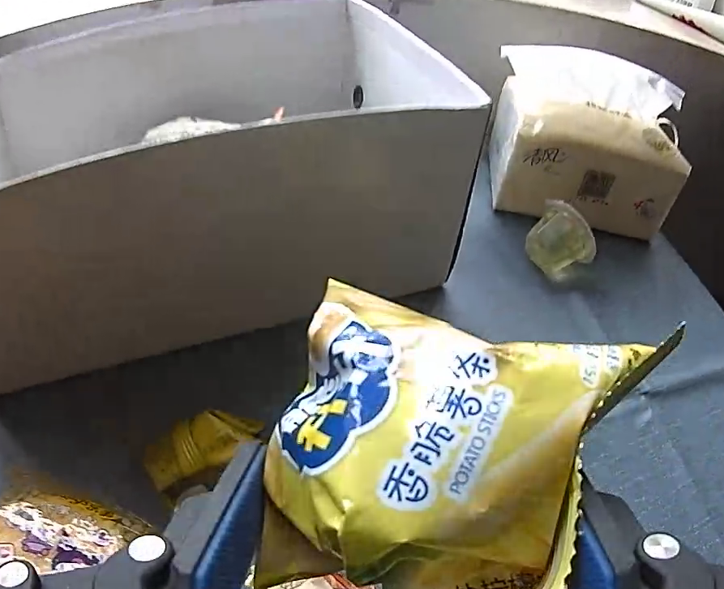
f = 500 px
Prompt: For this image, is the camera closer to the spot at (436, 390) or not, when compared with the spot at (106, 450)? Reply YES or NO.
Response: YES

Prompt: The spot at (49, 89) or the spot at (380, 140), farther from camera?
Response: As for the spot at (49, 89) and the spot at (380, 140), the farther away is the spot at (49, 89).

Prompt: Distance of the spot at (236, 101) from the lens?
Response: From the viewpoint of this photo, the spot at (236, 101) is 361 millimeters away.

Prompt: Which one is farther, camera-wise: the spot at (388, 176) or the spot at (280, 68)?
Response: In terms of distance to the camera, between the spot at (388, 176) and the spot at (280, 68) the larger belongs to the spot at (280, 68).

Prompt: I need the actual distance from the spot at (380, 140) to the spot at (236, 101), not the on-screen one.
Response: The real-world distance between the spot at (380, 140) and the spot at (236, 101) is approximately 206 millimeters.

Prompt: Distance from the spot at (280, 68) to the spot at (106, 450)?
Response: The distance of the spot at (106, 450) from the spot at (280, 68) is about 293 millimeters.

